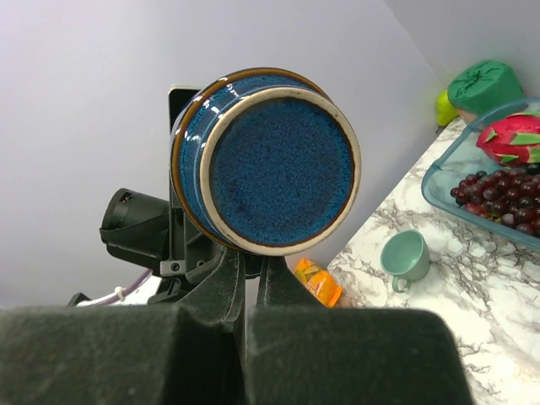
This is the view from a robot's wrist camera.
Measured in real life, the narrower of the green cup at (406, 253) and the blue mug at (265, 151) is the blue mug.
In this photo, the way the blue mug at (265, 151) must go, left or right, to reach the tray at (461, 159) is right.
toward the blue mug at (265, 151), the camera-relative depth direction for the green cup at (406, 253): closer
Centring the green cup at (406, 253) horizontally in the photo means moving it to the left.
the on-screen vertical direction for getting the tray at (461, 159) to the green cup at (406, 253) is down
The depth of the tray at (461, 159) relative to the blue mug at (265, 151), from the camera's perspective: farther.
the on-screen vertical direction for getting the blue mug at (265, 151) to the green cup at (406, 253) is down
